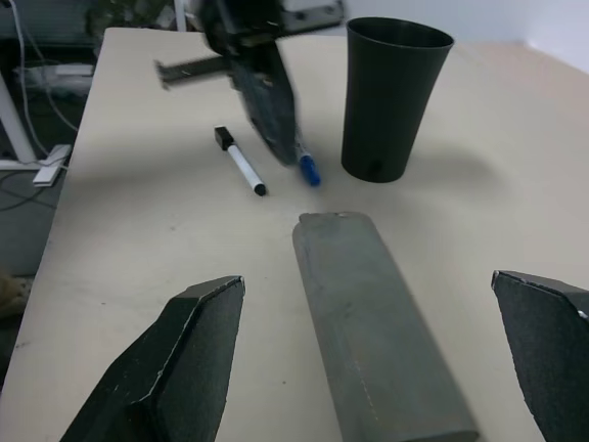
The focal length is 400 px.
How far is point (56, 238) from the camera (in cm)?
25.0
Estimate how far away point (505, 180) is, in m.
0.363
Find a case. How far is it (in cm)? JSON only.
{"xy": [378, 338], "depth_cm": 18.7}
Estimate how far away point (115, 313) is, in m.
0.213
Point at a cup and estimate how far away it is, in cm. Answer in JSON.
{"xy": [392, 97], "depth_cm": 28.5}
